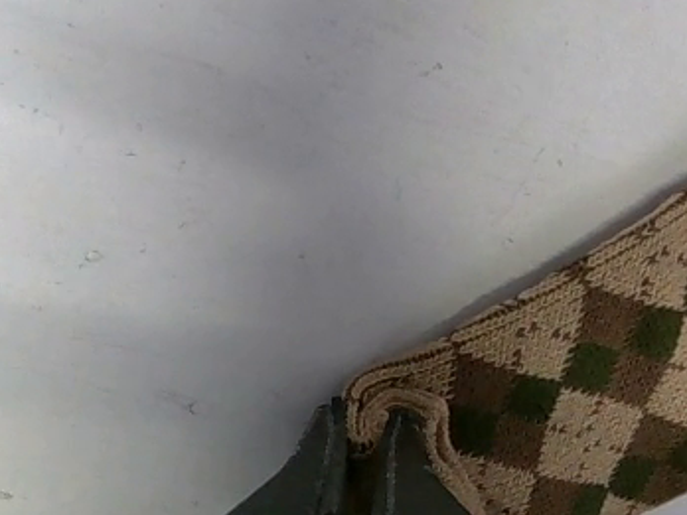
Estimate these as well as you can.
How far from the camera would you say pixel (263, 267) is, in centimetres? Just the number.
13.4
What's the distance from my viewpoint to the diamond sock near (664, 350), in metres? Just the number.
0.156
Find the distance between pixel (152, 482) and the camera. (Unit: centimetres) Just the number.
14.5
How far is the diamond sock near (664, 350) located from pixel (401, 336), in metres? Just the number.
0.057
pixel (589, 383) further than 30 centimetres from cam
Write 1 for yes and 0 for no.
0
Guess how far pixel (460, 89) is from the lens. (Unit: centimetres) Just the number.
13.1
